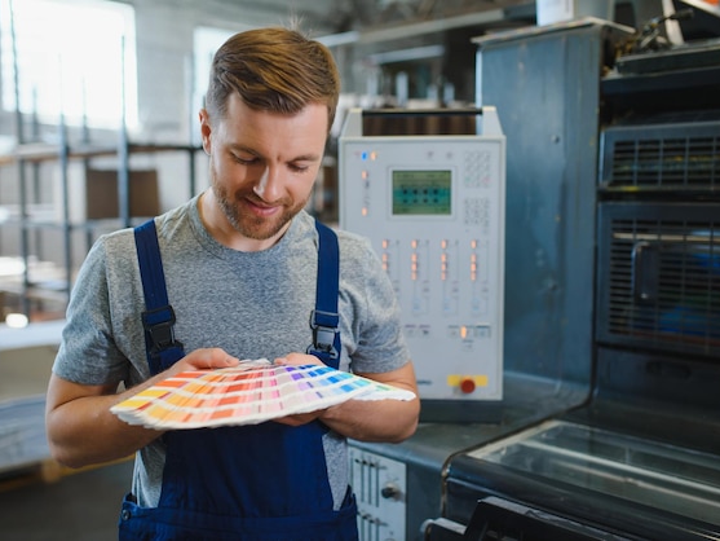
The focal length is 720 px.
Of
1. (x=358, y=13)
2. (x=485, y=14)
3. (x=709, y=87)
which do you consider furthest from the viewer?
(x=358, y=13)

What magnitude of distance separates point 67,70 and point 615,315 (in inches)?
294

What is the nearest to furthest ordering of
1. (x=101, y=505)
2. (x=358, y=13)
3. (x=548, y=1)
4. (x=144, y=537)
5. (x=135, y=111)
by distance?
(x=144, y=537) → (x=548, y=1) → (x=101, y=505) → (x=135, y=111) → (x=358, y=13)

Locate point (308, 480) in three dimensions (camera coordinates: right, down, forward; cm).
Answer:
(-8, 32, 111)

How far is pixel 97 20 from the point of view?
8.17 meters

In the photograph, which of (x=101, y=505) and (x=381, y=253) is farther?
(x=101, y=505)

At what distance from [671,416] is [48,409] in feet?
4.15

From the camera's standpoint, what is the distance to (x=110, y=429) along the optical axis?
3.29ft

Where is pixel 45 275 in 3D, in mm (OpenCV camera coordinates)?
(-2587, 37, 5889)

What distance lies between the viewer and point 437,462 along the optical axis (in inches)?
54.9

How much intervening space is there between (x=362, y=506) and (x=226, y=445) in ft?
1.92

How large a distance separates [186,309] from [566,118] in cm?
112

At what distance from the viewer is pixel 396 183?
1.61m

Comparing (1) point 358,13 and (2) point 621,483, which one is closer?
(2) point 621,483

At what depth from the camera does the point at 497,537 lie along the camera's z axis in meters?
1.19

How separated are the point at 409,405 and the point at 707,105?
996 millimetres

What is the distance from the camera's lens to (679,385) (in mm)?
1599

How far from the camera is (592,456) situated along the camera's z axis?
1400 mm

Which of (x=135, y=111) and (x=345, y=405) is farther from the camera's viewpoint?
(x=135, y=111)

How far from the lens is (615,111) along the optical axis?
176cm

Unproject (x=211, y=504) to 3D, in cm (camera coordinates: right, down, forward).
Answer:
(-22, 35, 107)

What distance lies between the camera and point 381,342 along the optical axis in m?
1.24

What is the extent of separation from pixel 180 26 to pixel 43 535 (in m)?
7.60
